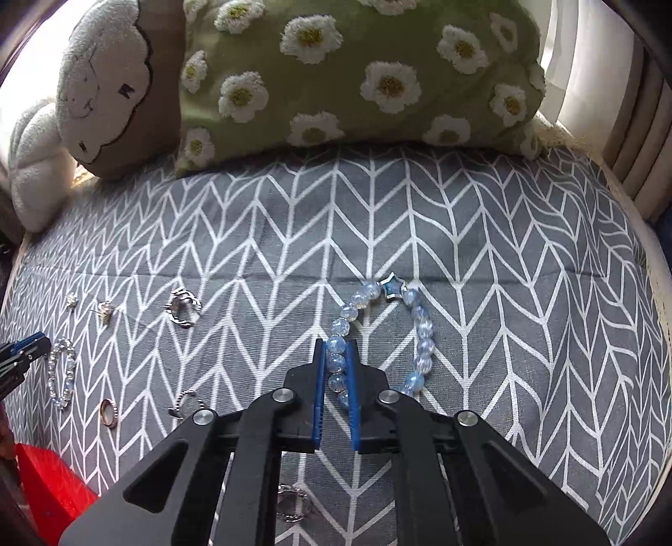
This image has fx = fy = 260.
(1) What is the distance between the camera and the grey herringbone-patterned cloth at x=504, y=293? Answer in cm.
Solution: around 13.6 cm
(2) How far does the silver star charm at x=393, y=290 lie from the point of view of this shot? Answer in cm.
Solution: around 14.3 cm
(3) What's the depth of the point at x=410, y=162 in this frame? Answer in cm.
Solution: around 18.9 cm
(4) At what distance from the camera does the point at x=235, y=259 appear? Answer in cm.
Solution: around 16.6 cm
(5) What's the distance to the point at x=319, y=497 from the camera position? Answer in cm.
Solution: around 9.6 cm
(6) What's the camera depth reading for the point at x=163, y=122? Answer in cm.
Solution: around 22.3 cm
